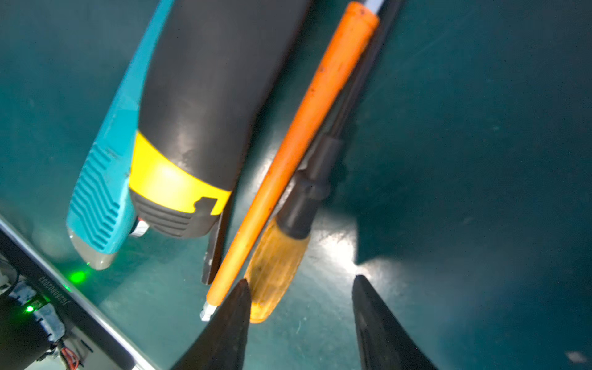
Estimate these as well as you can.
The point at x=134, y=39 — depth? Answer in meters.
0.097 m

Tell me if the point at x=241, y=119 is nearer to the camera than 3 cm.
no

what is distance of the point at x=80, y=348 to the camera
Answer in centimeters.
18.8 cm

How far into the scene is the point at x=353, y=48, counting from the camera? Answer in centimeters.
7.0 cm

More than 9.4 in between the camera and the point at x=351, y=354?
no

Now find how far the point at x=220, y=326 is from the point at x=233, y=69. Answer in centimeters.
7.6 cm

